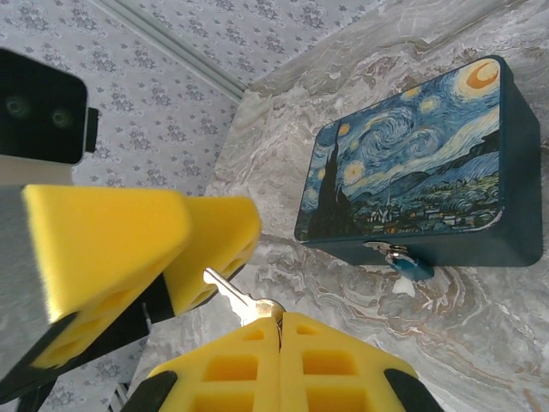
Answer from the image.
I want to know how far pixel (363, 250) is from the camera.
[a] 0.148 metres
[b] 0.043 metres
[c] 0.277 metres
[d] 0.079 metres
[c]
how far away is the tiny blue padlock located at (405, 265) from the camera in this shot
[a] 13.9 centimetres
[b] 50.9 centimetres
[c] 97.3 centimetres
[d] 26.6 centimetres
[d]
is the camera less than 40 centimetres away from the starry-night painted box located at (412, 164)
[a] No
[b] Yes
[b]
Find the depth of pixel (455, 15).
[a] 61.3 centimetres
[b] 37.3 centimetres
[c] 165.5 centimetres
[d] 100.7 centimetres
[b]
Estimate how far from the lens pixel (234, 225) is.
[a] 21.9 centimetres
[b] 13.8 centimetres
[b]
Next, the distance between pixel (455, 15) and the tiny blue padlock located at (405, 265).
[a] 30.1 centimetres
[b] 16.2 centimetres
[a]
